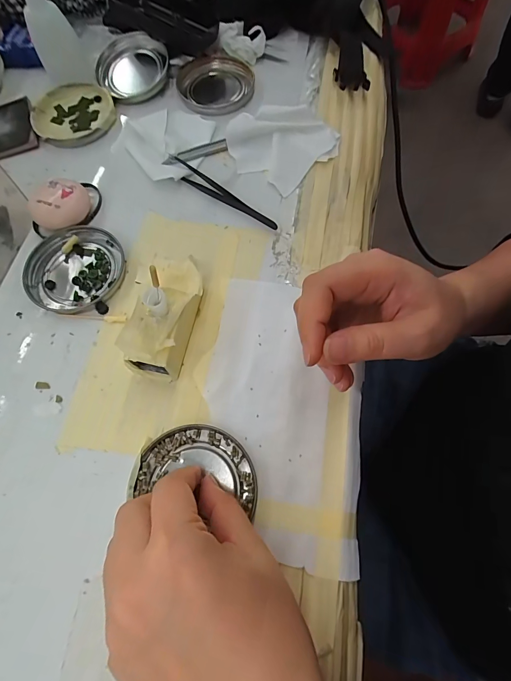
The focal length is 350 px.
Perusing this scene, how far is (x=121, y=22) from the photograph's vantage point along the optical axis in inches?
14.27

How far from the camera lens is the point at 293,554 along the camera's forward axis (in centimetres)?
20.8

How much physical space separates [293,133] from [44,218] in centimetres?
22.9

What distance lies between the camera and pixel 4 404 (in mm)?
251

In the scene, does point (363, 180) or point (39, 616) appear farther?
point (363, 180)

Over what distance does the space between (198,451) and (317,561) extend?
98 millimetres

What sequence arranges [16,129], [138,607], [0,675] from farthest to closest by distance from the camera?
[16,129] → [0,675] → [138,607]

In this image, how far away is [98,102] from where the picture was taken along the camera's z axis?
0.36 meters

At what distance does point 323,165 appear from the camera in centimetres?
31.1

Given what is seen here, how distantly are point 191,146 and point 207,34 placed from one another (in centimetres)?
13.9

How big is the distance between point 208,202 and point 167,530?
0.26 metres

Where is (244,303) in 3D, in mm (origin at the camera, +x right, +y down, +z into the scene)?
(-9, -29, 273)

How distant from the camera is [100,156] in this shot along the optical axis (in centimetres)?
33.3

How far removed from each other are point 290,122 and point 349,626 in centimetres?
37.8

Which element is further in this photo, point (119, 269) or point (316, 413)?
point (119, 269)

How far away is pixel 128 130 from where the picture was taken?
33.0 cm

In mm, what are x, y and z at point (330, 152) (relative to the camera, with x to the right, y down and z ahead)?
(67, -169, 313)

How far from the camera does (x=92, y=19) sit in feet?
1.33

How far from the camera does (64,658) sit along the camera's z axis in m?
0.20

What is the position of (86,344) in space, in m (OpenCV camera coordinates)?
(-0.129, 0.003, 0.265)

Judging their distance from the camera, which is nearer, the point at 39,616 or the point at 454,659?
the point at 39,616

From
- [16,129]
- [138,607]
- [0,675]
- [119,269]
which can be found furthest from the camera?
[16,129]

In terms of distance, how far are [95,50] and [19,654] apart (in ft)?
1.76
